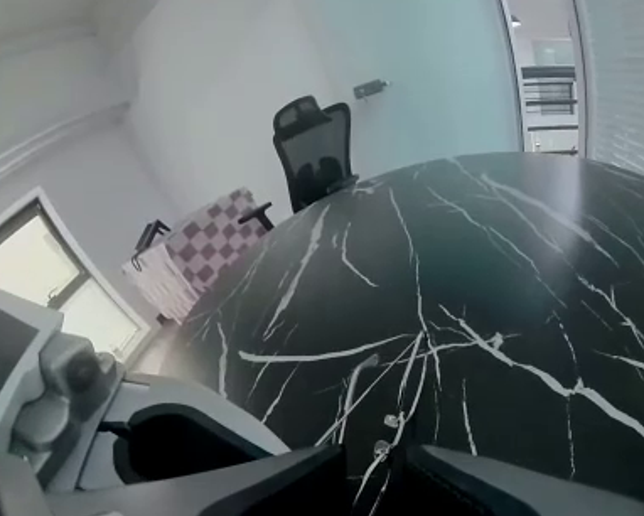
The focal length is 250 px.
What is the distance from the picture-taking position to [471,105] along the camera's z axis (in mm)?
1298

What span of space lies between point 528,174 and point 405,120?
135.6 centimetres

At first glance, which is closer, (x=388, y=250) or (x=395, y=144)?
(x=388, y=250)

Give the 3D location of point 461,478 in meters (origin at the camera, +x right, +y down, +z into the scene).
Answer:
(0.041, 0.068, 0.052)

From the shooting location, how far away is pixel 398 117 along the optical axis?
1502mm

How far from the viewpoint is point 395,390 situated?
0.148m

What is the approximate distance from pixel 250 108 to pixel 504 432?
7.296 feet

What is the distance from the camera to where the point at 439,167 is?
536 mm

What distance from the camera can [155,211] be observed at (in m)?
2.722

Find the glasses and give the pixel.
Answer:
(354, 498)

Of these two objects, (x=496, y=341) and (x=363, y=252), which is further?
(x=363, y=252)

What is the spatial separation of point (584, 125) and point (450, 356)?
2.818 feet

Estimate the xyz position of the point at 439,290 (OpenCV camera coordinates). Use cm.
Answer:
(10.4, 2.7, 21.0)

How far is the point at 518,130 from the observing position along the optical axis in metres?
1.238

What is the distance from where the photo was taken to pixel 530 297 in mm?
156

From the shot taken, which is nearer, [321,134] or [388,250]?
[388,250]

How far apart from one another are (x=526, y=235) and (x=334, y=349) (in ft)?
0.769

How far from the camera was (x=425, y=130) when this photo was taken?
1.478 meters
